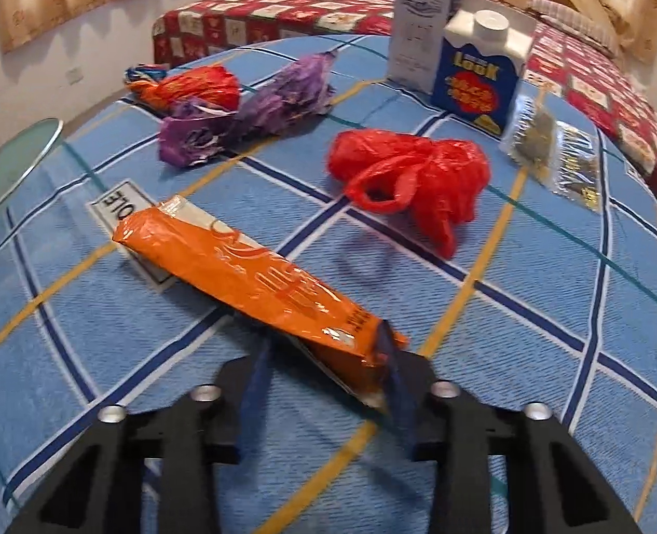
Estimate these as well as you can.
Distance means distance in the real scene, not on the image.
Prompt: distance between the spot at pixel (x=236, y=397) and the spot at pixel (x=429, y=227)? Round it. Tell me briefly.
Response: About 11 centimeters, straight-line.

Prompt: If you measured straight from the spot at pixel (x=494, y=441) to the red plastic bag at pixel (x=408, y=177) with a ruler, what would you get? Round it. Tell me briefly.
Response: I get 10 centimeters.

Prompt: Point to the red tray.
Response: This image doesn't seem to have a red tray in it.

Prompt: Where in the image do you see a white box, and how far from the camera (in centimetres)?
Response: (x=421, y=34), 22 centimeters

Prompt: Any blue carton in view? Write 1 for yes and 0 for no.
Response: 1

